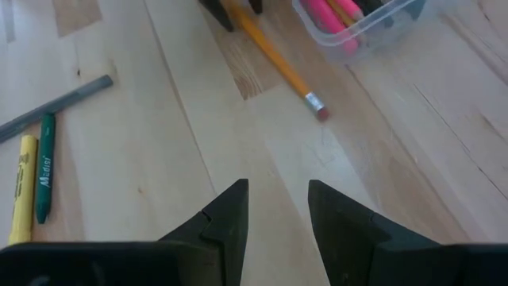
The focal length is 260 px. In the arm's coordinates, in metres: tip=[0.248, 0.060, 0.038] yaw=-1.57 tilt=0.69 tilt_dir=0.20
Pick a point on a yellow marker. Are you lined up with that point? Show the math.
Yellow marker: pixel (20, 235)
Where the gripper would land if it went straight down: (286, 203)
Offset right in the image ≈ -0.180 m
Offset up in the image ≈ -0.021 m
Image right, in the arm's axes = (cos(yaw), sin(yaw)) = (cos(-1.57), sin(-1.57)) = (0.001, -1.000)
Image up, in the arm's axes = (-sin(yaw), cos(yaw)) = (1.000, 0.001)
Move = offset right × image right + offset up × image up = -0.180 × (0.001, -1.000) + (-0.021) × (1.000, 0.001) = (-0.021, 0.180) m
Target = tip + move = (0.248, 0.060) + (-0.021, 0.180) = (0.227, 0.240) m
Distance to move = √((-0.021)² + 0.180²) = 0.181 m
Lined up (within 0.02 m)? 0.181 ≥ 0.02, so no
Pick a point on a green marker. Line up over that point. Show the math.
Green marker: pixel (46, 142)
Where the gripper would land if it went straight down: (286, 203)
Offset right in the image ≈ -0.185 m
Offset up in the image ≈ 0.047 m
Image right, in the arm's axes = (cos(yaw), sin(yaw)) = (cos(-1.57), sin(-1.57)) = (0.001, -1.000)
Image up, in the arm's axes = (-sin(yaw), cos(yaw)) = (1.000, 0.001)
Move = offset right × image right + offset up × image up = -0.185 × (0.001, -1.000) + 0.047 × (1.000, 0.001) = (0.047, 0.185) m
Target = tip + move = (0.248, 0.060) + (0.047, 0.185) = (0.295, 0.245) m
Distance to move = √(0.047² + 0.185²) = 0.191 m
Already lined up (within 0.02 m)? 0.191 ≥ 0.02, so no
